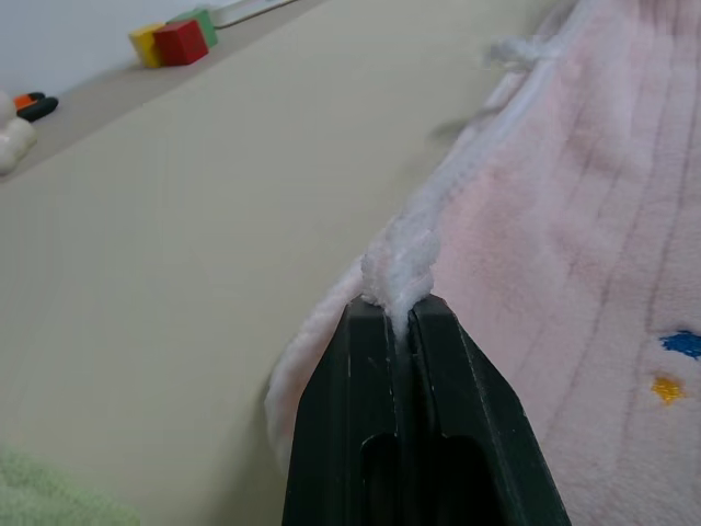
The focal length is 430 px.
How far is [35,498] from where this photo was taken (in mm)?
122

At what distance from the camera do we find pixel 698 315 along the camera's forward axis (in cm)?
10.6

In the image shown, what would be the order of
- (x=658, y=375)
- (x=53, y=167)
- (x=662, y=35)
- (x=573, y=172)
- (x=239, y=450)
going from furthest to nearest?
(x=53, y=167) → (x=662, y=35) → (x=573, y=172) → (x=239, y=450) → (x=658, y=375)

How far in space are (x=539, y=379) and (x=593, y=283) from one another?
38 millimetres

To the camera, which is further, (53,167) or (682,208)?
(53,167)

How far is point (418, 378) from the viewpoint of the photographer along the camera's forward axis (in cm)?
6.7

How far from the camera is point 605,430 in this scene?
8.7cm

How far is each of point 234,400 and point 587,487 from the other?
0.324 feet

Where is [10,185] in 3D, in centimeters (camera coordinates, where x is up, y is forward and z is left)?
(6.2, 33.6, 26.9)

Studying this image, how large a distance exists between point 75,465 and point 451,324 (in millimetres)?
128

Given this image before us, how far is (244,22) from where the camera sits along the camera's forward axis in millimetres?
630

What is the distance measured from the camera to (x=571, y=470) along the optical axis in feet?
0.27

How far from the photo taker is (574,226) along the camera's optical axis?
0.444 ft

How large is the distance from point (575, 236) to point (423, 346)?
0.09 meters

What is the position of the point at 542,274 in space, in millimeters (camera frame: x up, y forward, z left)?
(-3, 120, -53)

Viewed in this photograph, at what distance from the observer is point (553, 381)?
0.10 meters

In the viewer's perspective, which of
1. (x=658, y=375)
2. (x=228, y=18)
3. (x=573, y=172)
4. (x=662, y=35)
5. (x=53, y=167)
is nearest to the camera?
(x=658, y=375)

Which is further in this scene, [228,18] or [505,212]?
[228,18]

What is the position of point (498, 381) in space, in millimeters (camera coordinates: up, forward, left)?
(-18, 67, -23)

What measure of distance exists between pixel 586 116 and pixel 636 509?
160 millimetres

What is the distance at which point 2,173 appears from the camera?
36.1 cm

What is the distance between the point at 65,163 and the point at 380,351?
377 mm

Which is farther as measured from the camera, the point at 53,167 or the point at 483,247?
the point at 53,167
